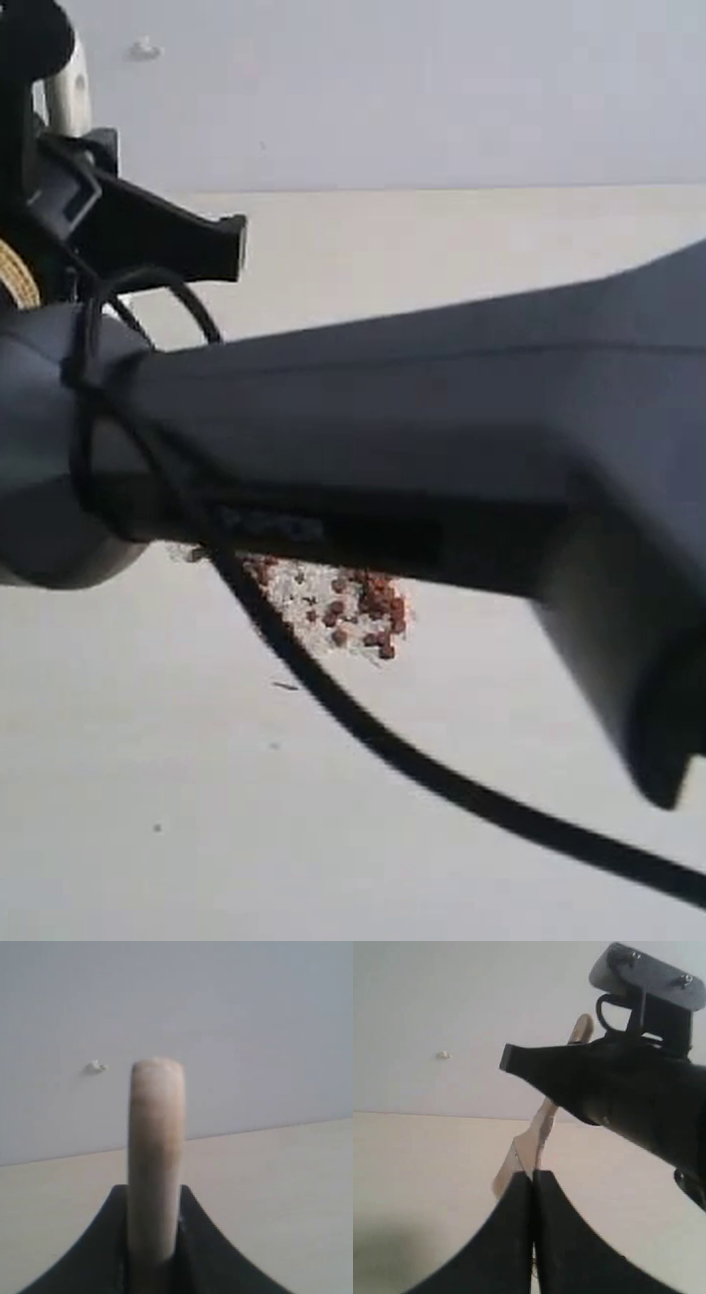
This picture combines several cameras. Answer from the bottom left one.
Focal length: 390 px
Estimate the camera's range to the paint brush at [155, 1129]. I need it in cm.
The depth is 7.2 centimeters.

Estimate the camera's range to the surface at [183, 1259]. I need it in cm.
The depth is 8.7 centimeters.

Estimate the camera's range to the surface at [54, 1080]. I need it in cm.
The depth is 45.6 centimeters.

